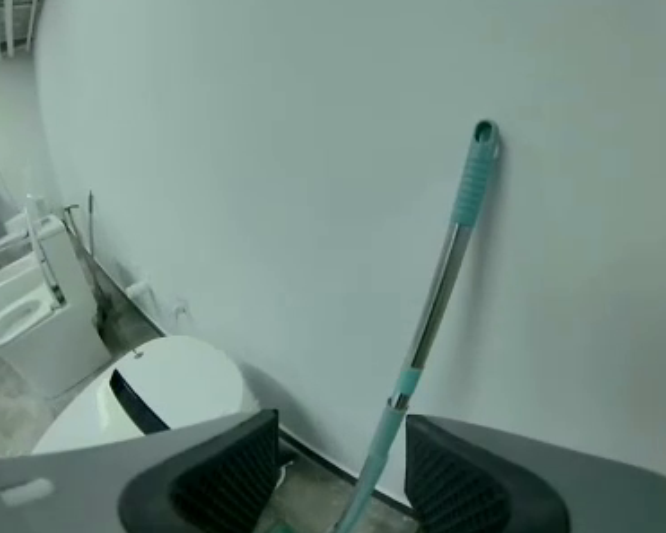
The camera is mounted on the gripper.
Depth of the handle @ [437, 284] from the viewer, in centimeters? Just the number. 26.4
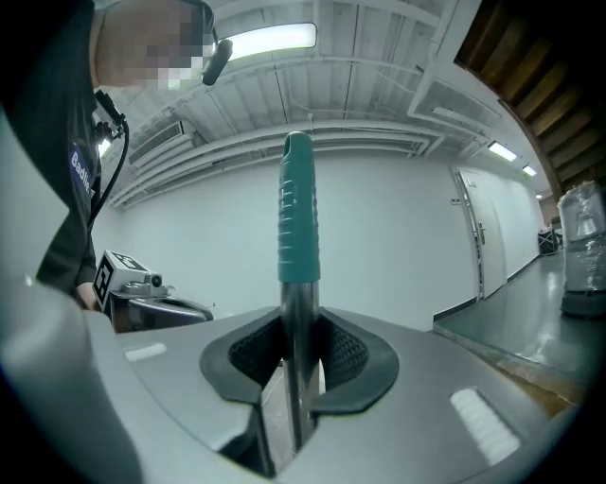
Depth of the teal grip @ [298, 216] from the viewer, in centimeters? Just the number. 8.4
